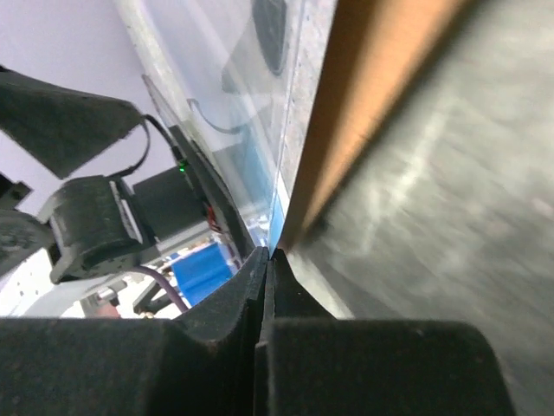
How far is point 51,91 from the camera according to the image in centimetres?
19.6

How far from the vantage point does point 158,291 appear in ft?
4.200

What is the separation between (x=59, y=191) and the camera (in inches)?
13.00

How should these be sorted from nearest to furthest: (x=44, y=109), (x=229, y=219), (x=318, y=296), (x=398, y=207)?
(x=398, y=207)
(x=318, y=296)
(x=44, y=109)
(x=229, y=219)

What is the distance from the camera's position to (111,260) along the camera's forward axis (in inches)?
12.79

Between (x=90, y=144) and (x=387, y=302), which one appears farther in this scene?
(x=90, y=144)

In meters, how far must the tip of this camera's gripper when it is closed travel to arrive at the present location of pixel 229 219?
0.156

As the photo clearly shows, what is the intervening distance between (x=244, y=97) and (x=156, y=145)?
563 millimetres

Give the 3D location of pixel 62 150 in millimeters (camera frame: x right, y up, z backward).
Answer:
(-124, 33, -218)

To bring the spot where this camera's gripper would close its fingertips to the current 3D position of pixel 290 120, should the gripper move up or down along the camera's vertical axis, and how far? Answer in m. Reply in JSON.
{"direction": "up", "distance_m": 0.038}

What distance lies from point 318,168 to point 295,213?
1.23 inches

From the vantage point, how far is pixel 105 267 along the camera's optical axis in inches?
13.04

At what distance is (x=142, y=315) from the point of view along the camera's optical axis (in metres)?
1.300

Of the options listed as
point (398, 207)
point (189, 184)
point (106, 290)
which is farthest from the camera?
point (106, 290)

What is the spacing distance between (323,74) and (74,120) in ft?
0.598

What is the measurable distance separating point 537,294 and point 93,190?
34.7 centimetres

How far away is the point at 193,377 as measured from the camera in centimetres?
4.2

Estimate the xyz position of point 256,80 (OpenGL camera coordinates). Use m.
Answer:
(-0.006, 0.035, -0.102)

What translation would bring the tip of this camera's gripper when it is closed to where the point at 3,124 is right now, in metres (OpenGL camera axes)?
(-0.149, 0.064, -0.060)

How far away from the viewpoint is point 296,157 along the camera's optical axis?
0.090 m

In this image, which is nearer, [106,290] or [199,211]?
[199,211]

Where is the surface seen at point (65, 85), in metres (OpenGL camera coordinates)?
(-0.305, 0.176, -0.542)

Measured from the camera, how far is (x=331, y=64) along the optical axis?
0.211 ft

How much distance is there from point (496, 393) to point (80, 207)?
1.142 feet

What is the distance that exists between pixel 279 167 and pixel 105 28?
53.5 cm

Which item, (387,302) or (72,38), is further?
(72,38)

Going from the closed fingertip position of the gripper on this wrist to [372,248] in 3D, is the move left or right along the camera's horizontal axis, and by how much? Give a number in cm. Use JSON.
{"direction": "right", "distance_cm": 2.5}
